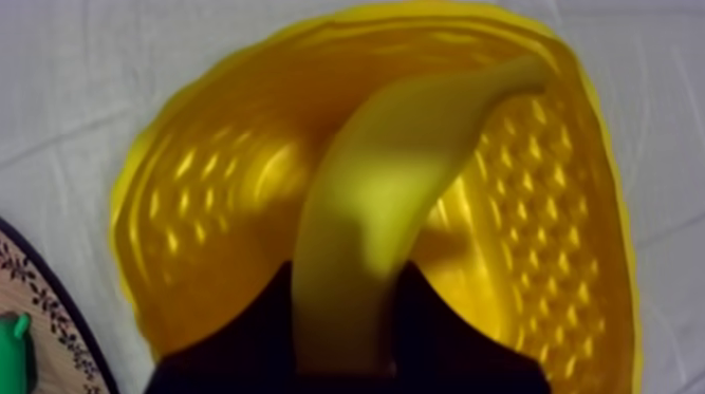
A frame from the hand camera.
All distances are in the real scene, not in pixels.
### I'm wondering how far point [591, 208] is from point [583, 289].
4.3 cm

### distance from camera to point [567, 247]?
17.7 cm

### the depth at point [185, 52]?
22.9 cm

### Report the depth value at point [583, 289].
17.0 cm

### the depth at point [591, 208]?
15.4 cm

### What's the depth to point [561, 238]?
17.9 cm

